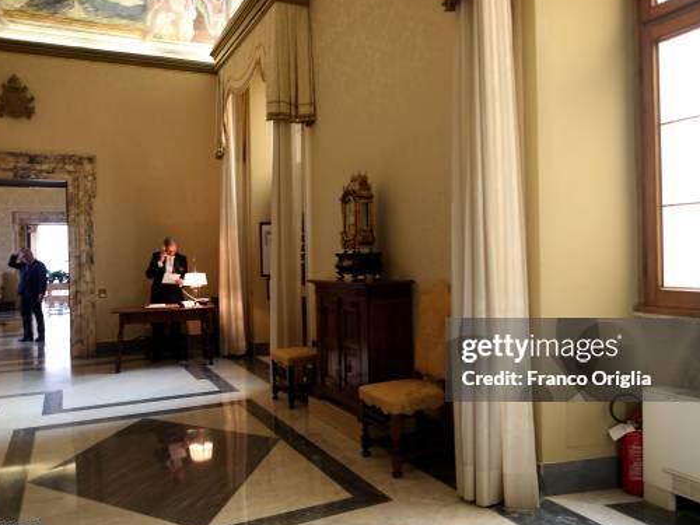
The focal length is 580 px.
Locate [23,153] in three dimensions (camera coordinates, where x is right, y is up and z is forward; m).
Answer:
(-4.93, 1.65, 8.98)

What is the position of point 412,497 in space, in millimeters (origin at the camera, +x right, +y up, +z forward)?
(386, -1454, 3596)

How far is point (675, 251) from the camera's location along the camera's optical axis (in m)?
3.55

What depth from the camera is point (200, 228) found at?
32.9 ft

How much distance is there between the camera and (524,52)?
360 cm

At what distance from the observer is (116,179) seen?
9518 mm

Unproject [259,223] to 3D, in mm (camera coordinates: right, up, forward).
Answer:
(-1444, 628, 9412)

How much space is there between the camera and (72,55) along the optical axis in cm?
920

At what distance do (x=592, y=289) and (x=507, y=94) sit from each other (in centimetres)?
134

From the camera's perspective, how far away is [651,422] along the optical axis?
3399mm

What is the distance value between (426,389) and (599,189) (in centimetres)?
175

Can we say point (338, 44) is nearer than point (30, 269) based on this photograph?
Yes

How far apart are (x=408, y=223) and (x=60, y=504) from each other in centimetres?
319

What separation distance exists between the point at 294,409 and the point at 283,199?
243cm

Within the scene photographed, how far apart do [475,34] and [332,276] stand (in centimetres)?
333

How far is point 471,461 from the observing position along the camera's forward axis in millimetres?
3467

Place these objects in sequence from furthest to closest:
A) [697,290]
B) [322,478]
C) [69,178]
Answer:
[69,178] → [322,478] → [697,290]

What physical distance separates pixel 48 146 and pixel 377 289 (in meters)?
6.87

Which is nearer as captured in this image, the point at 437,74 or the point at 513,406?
the point at 513,406

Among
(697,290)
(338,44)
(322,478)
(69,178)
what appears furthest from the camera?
(69,178)

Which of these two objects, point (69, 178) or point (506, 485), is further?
point (69, 178)

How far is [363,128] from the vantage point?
562 centimetres

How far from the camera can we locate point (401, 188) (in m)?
5.03
